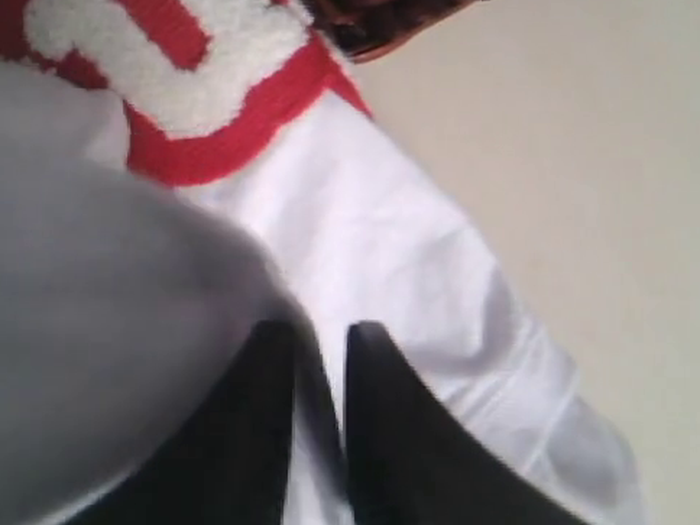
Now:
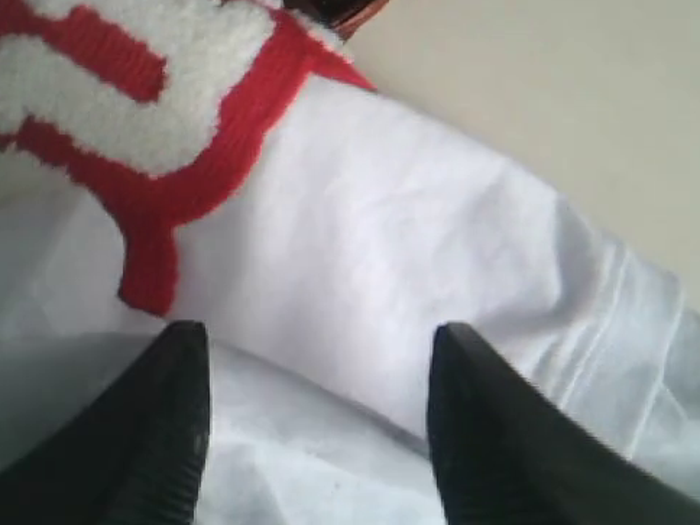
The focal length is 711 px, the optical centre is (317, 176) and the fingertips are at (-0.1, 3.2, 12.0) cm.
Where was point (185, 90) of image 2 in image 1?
[221, 69]
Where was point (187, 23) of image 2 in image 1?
[236, 13]
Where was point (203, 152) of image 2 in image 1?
[220, 128]
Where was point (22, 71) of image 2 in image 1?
[79, 9]
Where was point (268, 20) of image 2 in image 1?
[303, 32]
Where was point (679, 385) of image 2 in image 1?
[556, 456]
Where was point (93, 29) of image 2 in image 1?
out of view
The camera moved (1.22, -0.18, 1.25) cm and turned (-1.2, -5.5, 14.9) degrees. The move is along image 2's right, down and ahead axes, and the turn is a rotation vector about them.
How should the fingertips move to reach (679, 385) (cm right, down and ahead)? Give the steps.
In image 1: (556, 456)
Lens distortion: small
With the camera's turn undone = (556, 456) rotated by (1.2, 5.5, -14.9) degrees = (698, 369)
Shift in x = 698 - 679 = 19 px
Pixels from centre = 698 - 317 = 381 px
Depth = (focal length * move right - pixels from centre * move ahead) / shift = (711 * 1.22 - 381 * 1.25) / 19 = (867.42 - 476.25) / 19 = 391.17 / 19 = 20.6 cm
Right of the camera = (x - centre x) * depth / focal length = (679 - 317) * 20.6 / 711 = 10.5 cm
Down from the camera = (y - centre y) * depth / focal length = (385 - 176) * 20.6 / 711 = 6.1 cm
Offset = (right, down, depth) - fingertips = (10.5, 6.1, 20.6) - (-0.1, 3.2, 12.0) = (10.6, 2.9, 8.6) cm
Between the fingers? no
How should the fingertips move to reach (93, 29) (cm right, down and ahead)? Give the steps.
In image 1: out of view, so can't triangulate
Estimated depth: about 14.1 cm
Right of the camera = (x - centre x) * depth / focal length = (93 - 317) * 14.1 / 711 = -4.4 cm
Down from the camera = (y - centre y) * depth / focal length = (29 - 176) * 14.1 / 711 = -2.9 cm
Offset = (right, down, depth) - fingertips = (-4.4, -2.9, 14.1) - (-0.1, 3.2, 12.0) = (-4.3, -6.1, 2.1) cm
Between the fingers? no
